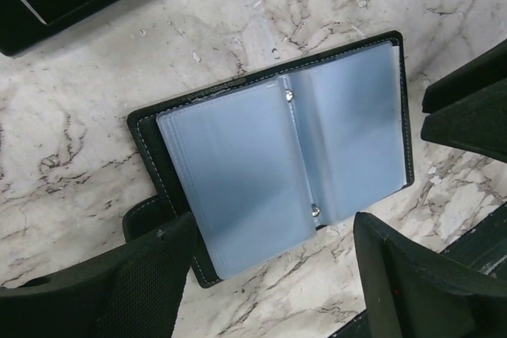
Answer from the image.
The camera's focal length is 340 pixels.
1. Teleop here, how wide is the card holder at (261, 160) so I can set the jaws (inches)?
3.9in
